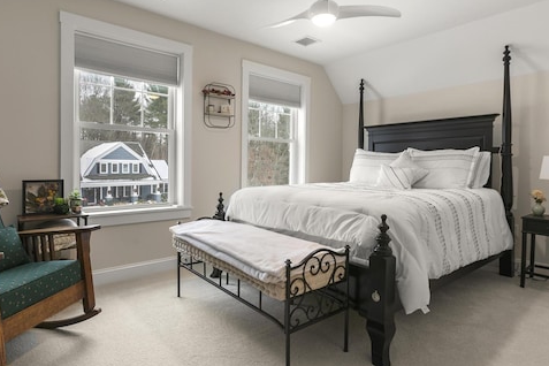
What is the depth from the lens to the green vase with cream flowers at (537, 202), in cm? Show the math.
Opposite edges: (538, 189), (539, 215)
Physical size across the line of sight ≈ 24.5 cm
Size in pixels = √((539 − 538)² + (215 − 189)²) = 26 px
Focal length ≈ 340 px
Distance = focal length × physical size / size in pixels = 340 × 24.5 / 26 = 320.4 cm
